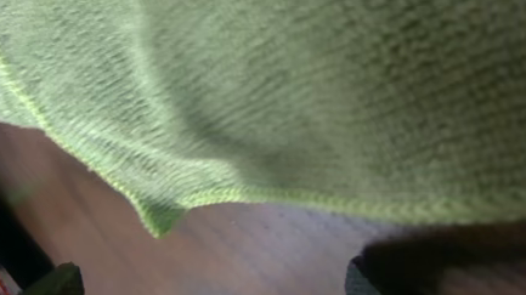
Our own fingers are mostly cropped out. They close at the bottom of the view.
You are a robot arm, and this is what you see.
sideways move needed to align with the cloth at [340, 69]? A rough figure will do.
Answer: right 2 centimetres
